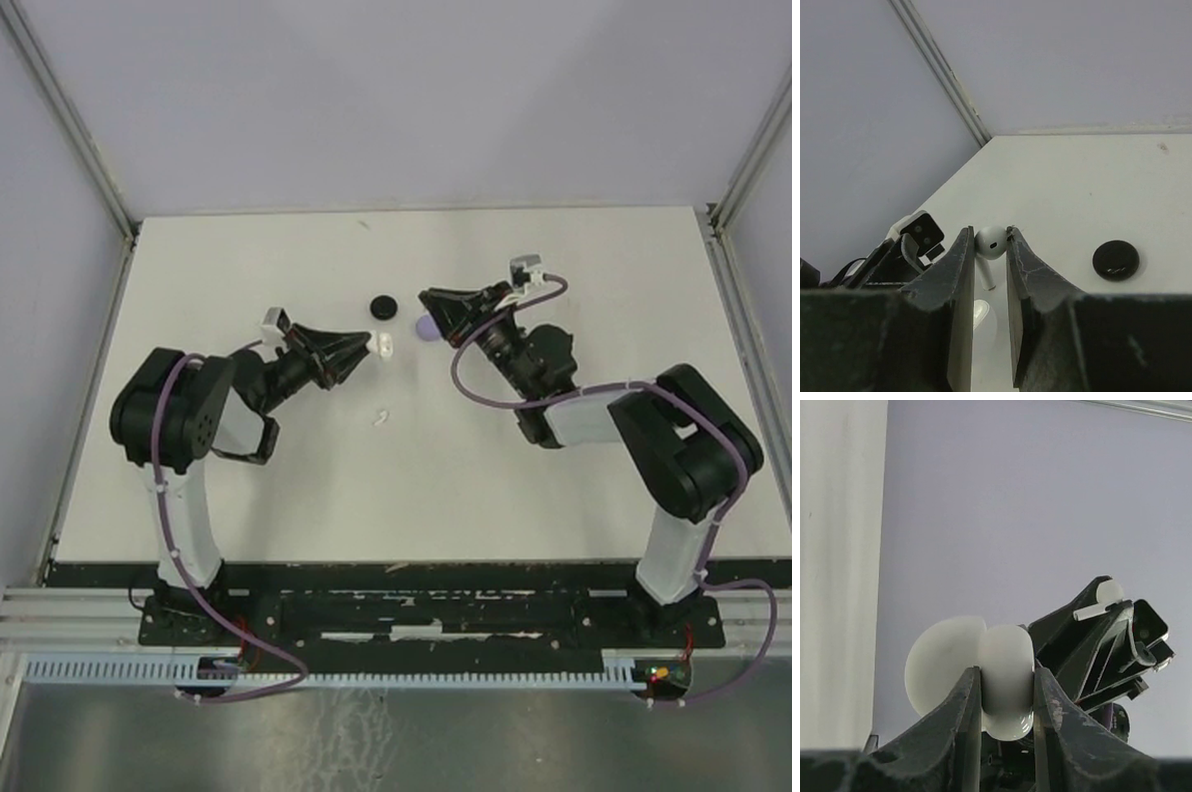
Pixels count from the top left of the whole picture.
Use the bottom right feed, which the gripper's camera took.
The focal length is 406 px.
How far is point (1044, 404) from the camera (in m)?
0.782
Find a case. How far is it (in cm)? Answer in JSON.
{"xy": [987, 674], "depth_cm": 13.8}
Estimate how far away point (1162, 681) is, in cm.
94.5
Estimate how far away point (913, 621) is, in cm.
81.9
